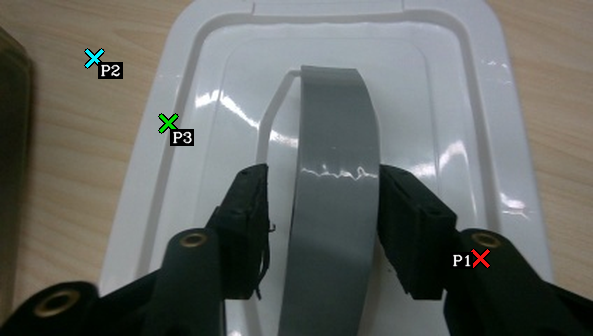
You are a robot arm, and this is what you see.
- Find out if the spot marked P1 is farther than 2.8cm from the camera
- Yes
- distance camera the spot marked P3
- 15.5cm
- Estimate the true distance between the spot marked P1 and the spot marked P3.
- 14.5cm
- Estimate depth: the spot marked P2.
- 17.9cm
